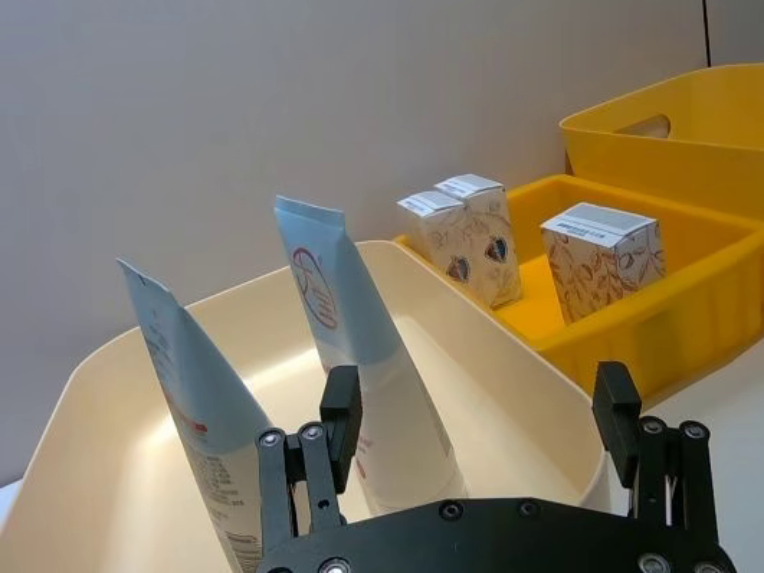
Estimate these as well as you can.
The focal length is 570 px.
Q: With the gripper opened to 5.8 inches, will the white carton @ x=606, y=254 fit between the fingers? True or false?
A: True
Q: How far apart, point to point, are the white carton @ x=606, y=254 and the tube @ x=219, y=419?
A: About 7.9 inches
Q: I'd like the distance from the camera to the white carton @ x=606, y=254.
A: About 11.8 inches
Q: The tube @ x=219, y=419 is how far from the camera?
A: About 7.8 inches
